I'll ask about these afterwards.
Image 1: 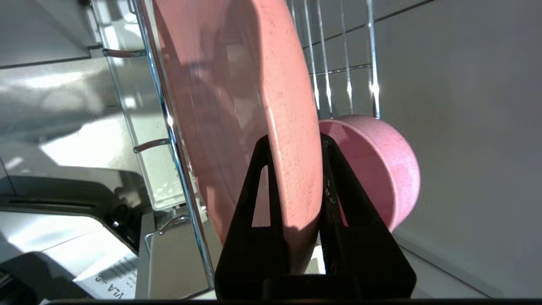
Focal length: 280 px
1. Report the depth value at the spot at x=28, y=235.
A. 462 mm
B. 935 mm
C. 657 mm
A
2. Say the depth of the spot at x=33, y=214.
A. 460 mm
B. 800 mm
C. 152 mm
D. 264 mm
A
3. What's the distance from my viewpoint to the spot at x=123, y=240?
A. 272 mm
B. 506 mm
B
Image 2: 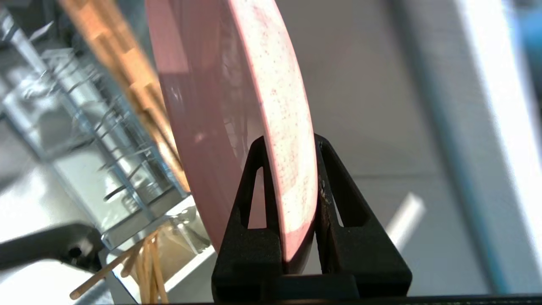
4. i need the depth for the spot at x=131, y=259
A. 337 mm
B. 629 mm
A
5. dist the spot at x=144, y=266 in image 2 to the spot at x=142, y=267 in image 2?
2 mm
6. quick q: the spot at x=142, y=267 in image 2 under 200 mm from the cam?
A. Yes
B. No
B
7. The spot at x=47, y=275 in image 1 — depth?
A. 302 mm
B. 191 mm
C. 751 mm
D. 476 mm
D
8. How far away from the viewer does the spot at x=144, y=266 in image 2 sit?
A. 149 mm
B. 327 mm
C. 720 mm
B
